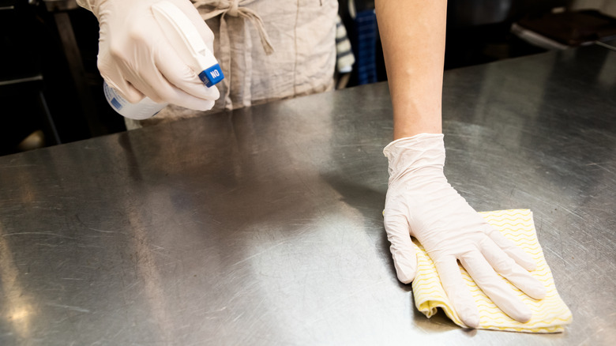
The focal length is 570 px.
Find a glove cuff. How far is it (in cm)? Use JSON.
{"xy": [415, 153], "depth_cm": 65.7}
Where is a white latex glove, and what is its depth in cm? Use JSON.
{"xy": [449, 233], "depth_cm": 58.9}
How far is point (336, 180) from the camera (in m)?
0.69
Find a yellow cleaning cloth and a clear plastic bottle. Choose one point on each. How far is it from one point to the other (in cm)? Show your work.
Yellow cleaning cloth: pixel (489, 312), depth ≈ 53.5 cm
Clear plastic bottle: pixel (129, 107), depth ≈ 68.4 cm
Offset in the image plane ≈ 43.7 cm
Depth offset = 68.4 - 53.5 = 14.9 cm
Total distance = sqrt(offset in the image plane^2 + depth offset^2) = sqrt(43.7^2 + 14.9^2) = 46.2 cm
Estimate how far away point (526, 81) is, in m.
0.93
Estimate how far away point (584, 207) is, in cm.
65.3
